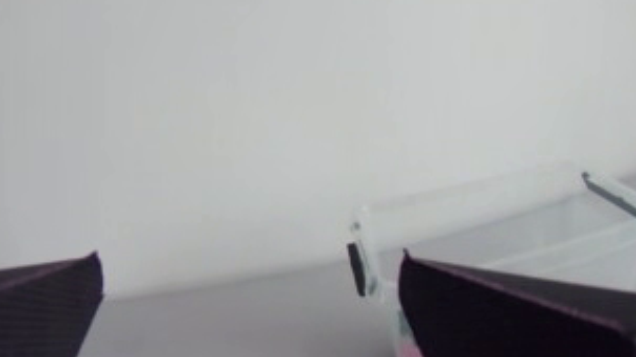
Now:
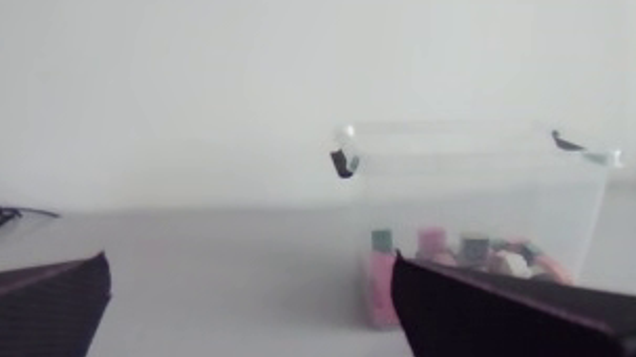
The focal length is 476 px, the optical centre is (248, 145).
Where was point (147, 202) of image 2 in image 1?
[166, 277]
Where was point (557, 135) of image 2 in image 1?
[587, 177]
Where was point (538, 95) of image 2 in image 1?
[557, 101]
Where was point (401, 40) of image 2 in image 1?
[407, 71]
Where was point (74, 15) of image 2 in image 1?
[55, 99]
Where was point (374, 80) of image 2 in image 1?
[383, 119]
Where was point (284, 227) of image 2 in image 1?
[309, 292]
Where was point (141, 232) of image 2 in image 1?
[164, 315]
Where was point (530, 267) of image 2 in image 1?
hidden
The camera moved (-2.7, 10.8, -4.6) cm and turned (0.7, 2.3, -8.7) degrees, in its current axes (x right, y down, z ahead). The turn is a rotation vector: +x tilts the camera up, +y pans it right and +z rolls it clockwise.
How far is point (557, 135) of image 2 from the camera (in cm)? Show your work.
Match in image 1: (587, 177)
Lens distortion: too large to triangulate
Depth ≈ 49.1 cm
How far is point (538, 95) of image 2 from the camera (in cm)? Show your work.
Match in image 1: (557, 101)
Lens distortion: too large to triangulate
Depth ≈ 79.0 cm
